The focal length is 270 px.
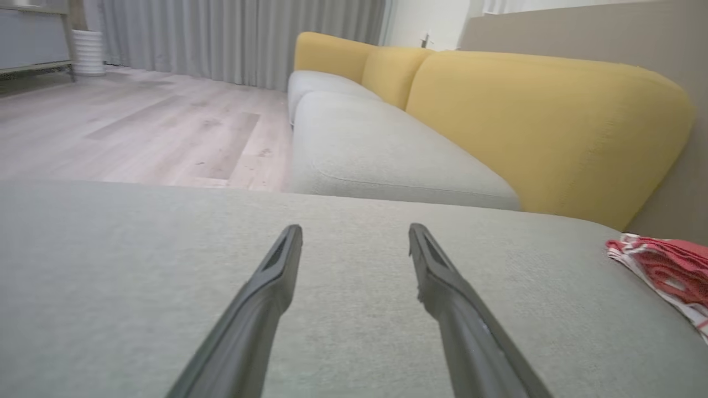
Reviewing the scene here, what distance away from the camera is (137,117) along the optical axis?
5.166ft

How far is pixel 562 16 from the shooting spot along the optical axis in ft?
3.219

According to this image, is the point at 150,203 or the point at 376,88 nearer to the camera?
the point at 150,203

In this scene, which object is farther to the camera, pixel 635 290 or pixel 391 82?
pixel 391 82

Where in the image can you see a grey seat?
[376, 155]

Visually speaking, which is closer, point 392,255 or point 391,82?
point 392,255

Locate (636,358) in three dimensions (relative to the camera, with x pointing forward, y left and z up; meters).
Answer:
(0.217, -0.242, -0.127)

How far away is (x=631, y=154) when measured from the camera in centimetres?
58.6

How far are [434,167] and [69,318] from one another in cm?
63.2

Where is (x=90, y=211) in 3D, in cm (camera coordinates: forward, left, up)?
(26.2, 26.5, -0.1)

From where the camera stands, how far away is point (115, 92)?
6.330ft

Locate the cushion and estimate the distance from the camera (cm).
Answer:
[354, 232], 30.3 cm

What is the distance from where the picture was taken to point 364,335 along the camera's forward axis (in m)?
0.191

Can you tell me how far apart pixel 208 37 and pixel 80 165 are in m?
2.611

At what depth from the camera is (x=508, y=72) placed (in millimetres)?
838

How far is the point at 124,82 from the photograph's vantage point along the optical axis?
2.245 meters

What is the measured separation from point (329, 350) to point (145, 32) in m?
3.929

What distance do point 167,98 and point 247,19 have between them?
1494 mm

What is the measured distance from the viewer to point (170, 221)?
266 mm
